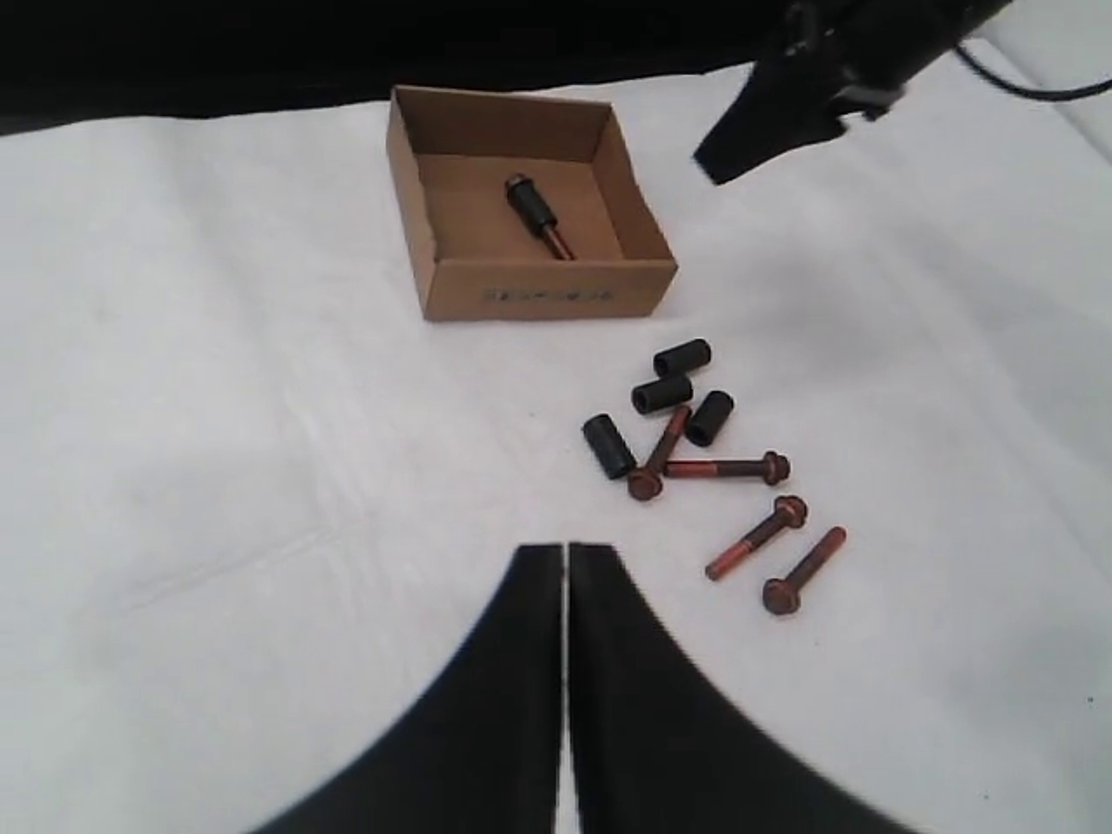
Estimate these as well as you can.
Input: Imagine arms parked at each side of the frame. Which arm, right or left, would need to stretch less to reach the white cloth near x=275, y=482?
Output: left
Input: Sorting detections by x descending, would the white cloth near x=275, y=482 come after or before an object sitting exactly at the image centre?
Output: after
